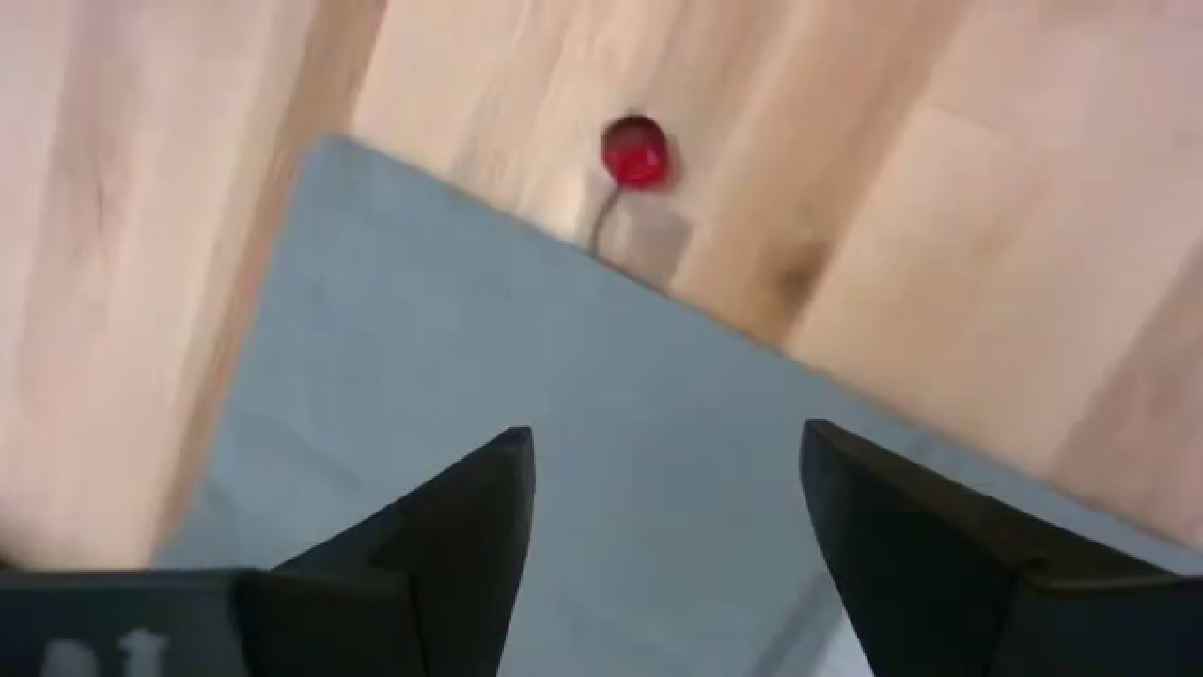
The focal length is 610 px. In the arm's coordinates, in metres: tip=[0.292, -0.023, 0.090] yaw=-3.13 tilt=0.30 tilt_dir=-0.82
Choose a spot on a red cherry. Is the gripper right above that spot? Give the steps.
Red cherry: at (636, 160)
Where the gripper would land: (698, 363)
Error right in the picture ≈ -0.019 m
Error up in the picture ≈ 0.064 m
Picture right, in the arm's axes = (cos(yaw), sin(yaw)) = (cos(-3.13), sin(-3.13)) = (-1.000, -0.012)
Picture up, in the arm's axes = (-sin(yaw), cos(yaw)) = (0.012, -1.000)
Move = error right · picture right + error up · picture up = -0.019 · (-1.000, -0.012) + 0.064 · (0.012, -1.000) = (0.020, -0.064) m
New position = tip + move = (0.292, -0.023) + (0.020, -0.064) = (0.312, -0.087) m
Length of the move = √(0.020² + (-0.064)²) = 0.067 m
Lined up (within 0.02 m)? 0.067 ≥ 0.02, so no
